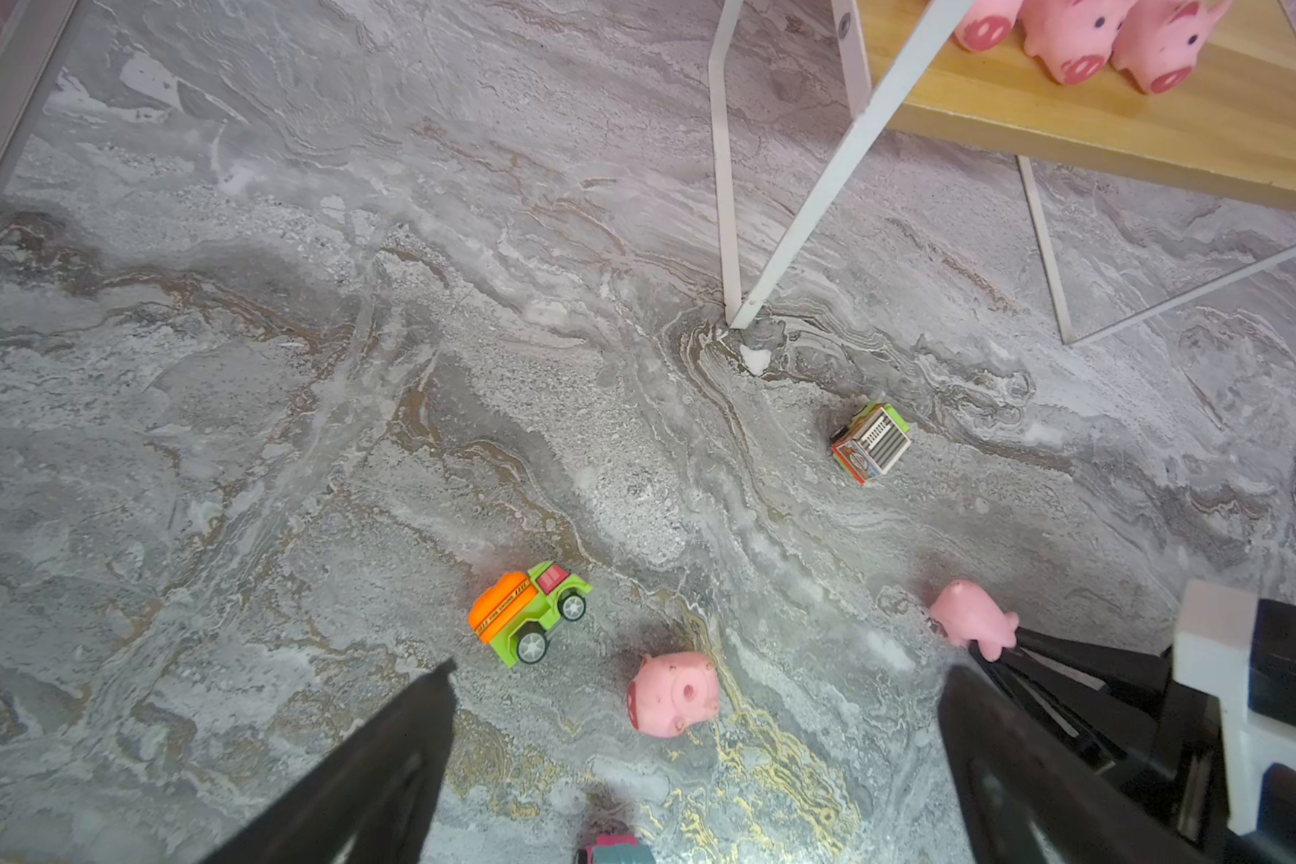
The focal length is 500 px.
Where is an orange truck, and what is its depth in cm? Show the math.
Location: (521, 608)
Endpoints: (500, 579), (551, 628)
Size in the image = √((551 - 500)² + (628 - 579)²) = 71 px
True size ≈ 3.1 cm
Depth = focal length × true size / size in the image = 500 × 3.1 / 71 = 21.8 cm
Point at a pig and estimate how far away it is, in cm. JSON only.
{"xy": [1166, 30], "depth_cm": 19.9}
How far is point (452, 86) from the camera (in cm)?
31.5
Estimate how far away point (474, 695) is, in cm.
23.2
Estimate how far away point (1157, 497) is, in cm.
38.1
